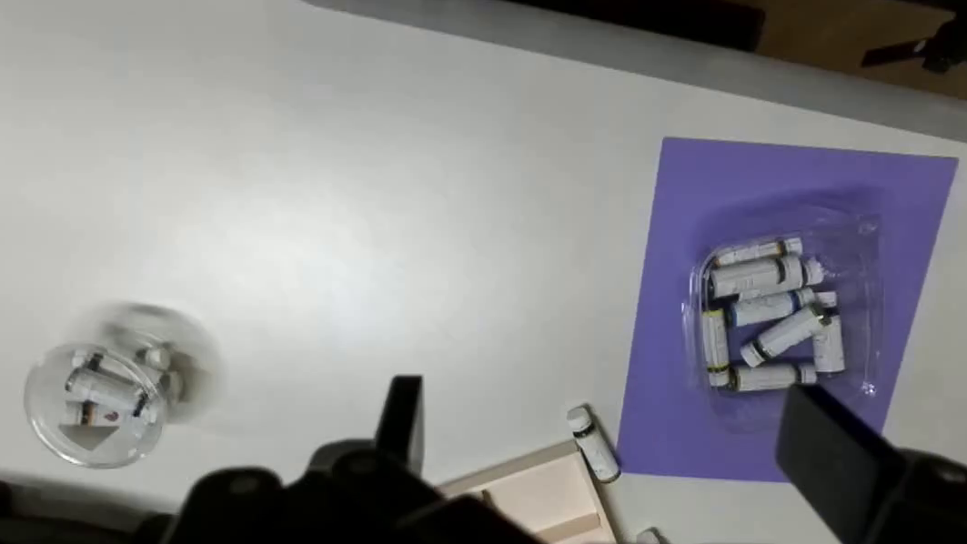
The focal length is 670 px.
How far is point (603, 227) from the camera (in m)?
0.603
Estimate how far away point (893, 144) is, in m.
0.584
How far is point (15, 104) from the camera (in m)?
0.566
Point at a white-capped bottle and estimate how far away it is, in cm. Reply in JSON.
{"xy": [589, 437], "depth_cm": 64.2}
